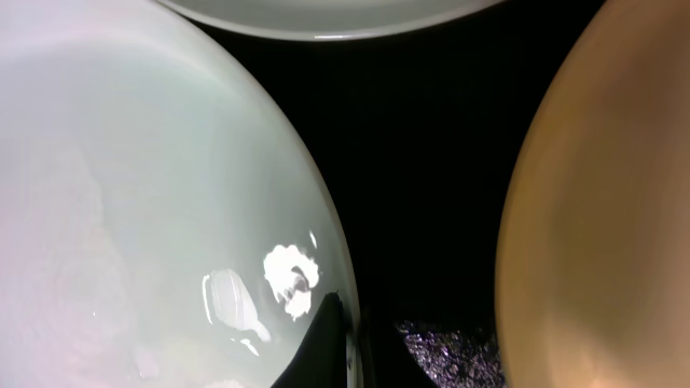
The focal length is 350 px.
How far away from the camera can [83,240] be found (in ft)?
0.384

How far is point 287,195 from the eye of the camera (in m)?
0.102

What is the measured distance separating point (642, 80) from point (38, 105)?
169mm

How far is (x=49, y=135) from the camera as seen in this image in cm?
11.4

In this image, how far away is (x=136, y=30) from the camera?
10.3cm

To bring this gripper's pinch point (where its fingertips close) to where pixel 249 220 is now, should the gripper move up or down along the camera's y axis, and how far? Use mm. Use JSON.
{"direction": "up", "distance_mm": 26}

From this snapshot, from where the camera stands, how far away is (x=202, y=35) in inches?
3.92

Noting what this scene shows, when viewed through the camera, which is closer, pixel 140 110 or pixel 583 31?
pixel 583 31

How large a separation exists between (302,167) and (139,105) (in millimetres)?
55

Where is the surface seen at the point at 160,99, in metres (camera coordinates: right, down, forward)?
(-0.055, -0.028, 0.106)

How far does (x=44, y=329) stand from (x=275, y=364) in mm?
86

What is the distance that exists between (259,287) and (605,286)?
0.307 ft

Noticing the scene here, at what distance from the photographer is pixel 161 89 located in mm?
105

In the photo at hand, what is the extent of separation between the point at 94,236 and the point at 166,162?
0.038 metres

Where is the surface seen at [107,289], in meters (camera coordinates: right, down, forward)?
(-0.079, 0.033, 0.117)

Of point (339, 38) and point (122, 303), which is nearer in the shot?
point (339, 38)

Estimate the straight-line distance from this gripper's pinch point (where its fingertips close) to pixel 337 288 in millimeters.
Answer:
9

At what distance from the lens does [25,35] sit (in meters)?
0.110

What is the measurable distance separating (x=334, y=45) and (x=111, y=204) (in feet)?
0.288

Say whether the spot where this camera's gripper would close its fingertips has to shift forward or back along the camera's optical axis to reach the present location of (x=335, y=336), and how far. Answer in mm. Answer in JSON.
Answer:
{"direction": "back", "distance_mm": 20}

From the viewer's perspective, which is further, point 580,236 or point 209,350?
point 209,350

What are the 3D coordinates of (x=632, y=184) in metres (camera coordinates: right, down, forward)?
(0.067, -0.002, 0.080)

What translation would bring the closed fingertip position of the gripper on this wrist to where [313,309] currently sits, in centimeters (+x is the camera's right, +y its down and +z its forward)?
(-0.8, 0.0, 0.8)

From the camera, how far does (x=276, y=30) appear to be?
9.1cm

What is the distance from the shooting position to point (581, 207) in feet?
0.276
